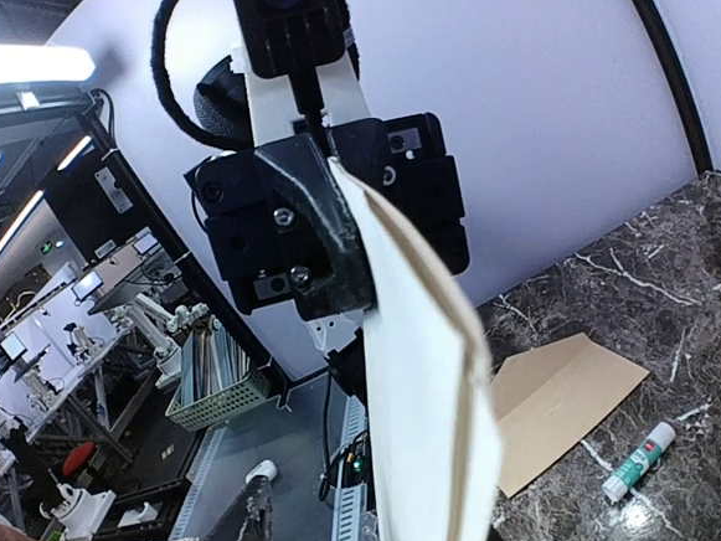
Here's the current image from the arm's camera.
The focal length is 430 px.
- So how far away from us is the spot at pixel (76,294) in this picture? Report lengths in centimetres.
- approximately 362.4cm
- Say how far the spot at pixel (29,416) is from the spot at pixel (76,294). Report lengths in centimetres.
- approximately 148.6cm
- I want to know how far the spot at pixel (624,9) is from the spot at pixel (190,372). Report lengths in centimetres.
- approximately 125.6cm
- Estimate the distance between the camera and the spot at pixel (624,9). Report lengths in centimetres.
- approximately 58.4cm
- How far does the camera sit from the spot at pixel (591,37)? Report lengths in centimetres.
- approximately 61.1cm
- For this image, is the camera closer to the spot at pixel (29,416) or not, when compared with the spot at pixel (421,84)? Reply YES or NO.
- NO
- which one closer to camera, the spot at pixel (5,125) or the spot at pixel (190,372)?
- the spot at pixel (5,125)
